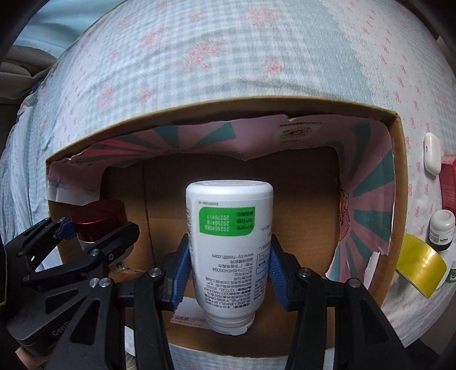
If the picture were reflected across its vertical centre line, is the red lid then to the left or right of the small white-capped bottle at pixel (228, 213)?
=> right
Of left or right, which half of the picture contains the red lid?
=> left
